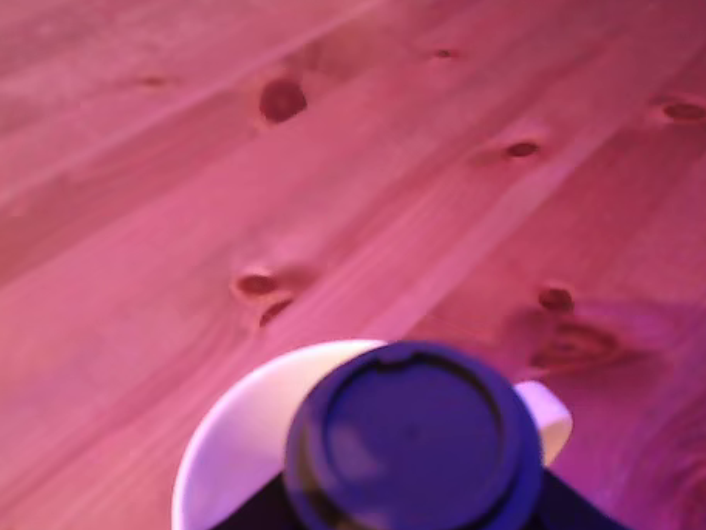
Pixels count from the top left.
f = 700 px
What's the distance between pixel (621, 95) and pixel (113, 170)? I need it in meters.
0.289 m
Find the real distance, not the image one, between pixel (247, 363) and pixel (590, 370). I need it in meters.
0.136 m
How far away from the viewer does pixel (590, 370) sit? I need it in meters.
0.274 m
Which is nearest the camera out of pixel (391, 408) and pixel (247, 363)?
pixel (391, 408)
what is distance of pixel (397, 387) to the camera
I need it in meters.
0.096 m
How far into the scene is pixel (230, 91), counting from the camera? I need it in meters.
0.403 m
